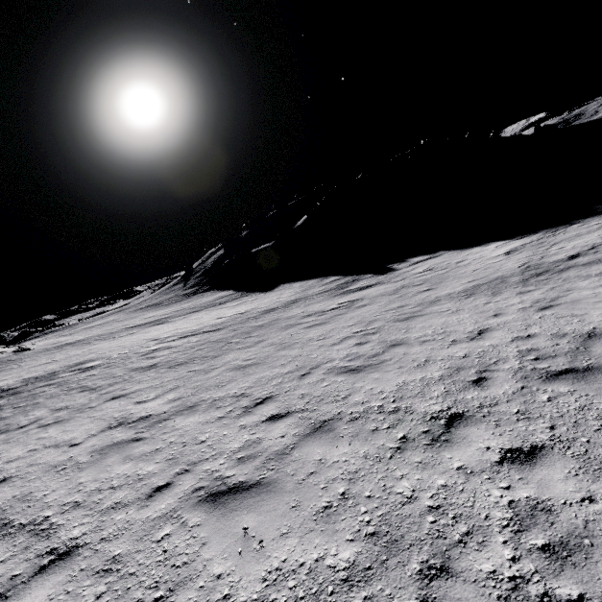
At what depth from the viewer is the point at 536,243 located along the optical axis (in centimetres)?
1627

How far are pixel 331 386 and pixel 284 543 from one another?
384 cm

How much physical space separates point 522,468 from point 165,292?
224 feet

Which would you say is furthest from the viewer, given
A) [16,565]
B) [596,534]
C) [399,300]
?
[399,300]

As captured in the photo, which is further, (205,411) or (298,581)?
(205,411)

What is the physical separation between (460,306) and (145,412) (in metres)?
10.5

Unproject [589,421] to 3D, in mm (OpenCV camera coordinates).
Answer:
(3869, 1619, 4129)

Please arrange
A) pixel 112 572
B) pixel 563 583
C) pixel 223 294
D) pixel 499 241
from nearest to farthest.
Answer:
pixel 563 583 < pixel 112 572 < pixel 499 241 < pixel 223 294

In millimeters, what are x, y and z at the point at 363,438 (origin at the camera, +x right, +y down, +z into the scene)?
(1006, 2225, 4967)

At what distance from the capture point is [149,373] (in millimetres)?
12462

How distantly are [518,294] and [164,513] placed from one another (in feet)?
37.7

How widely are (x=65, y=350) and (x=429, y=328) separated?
2980cm

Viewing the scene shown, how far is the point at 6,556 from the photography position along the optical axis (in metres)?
4.39

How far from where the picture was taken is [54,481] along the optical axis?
6.09m

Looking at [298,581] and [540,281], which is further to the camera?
[540,281]

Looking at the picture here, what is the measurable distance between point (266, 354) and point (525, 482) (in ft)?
27.6

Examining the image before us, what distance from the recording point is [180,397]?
8888 millimetres

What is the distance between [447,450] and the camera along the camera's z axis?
4246 millimetres

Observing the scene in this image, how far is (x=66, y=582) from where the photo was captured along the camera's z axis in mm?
3705

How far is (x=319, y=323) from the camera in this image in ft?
45.1

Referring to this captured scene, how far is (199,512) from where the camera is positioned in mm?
4280

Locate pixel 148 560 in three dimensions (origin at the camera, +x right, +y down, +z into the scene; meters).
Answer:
(-1.84, 3.13, 3.72)

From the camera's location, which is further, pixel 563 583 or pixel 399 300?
pixel 399 300
